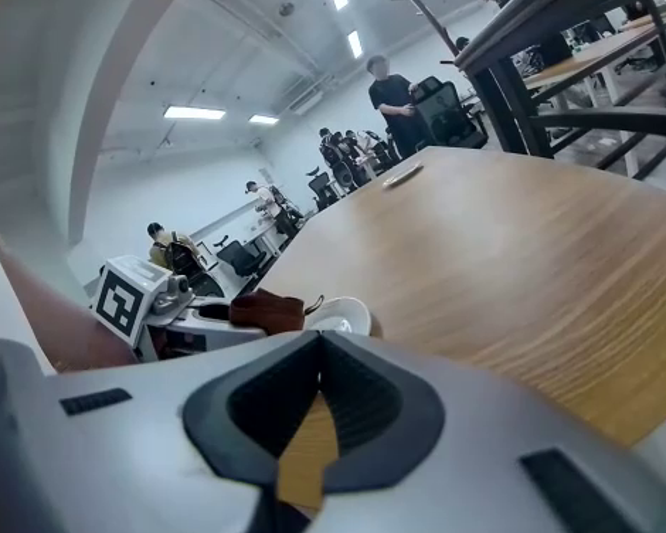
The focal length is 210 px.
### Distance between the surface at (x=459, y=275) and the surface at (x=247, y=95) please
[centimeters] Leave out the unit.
527.5

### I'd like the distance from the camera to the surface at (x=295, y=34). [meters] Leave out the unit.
2.523

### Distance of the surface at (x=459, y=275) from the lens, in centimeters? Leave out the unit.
24.0

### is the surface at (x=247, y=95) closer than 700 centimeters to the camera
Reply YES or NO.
YES.

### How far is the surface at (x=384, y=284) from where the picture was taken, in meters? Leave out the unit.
0.323

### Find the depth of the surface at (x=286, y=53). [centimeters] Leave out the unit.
290.3

